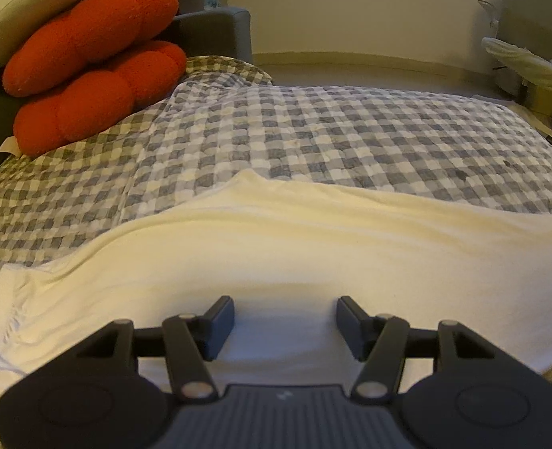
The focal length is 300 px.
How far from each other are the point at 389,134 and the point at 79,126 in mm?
430

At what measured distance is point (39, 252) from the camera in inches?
9.28

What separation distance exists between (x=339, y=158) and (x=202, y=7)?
1626mm

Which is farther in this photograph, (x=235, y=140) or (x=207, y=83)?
(x=207, y=83)

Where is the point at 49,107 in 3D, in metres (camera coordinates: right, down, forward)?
(-0.363, -0.190, 0.348)

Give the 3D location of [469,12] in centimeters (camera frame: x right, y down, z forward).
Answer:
(139.7, -156.9, 141.6)

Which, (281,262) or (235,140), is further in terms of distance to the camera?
(235,140)

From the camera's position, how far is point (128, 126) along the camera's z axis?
0.387 metres

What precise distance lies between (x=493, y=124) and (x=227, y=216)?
15.82 inches

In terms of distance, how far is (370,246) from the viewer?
0.186 meters

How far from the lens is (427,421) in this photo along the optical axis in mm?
45

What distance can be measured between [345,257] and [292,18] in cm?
211.4

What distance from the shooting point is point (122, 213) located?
24.2 centimetres

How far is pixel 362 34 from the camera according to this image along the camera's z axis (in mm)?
1734

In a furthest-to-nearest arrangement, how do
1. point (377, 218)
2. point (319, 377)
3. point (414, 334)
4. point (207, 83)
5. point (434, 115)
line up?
1. point (207, 83)
2. point (434, 115)
3. point (377, 218)
4. point (319, 377)
5. point (414, 334)

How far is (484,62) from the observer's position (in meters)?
1.649

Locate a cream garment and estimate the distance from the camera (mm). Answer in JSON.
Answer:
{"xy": [288, 255], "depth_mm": 183}

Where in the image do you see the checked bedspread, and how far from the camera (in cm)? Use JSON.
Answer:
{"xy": [328, 131], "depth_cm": 31.5}

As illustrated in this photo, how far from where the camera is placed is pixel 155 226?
0.207 metres
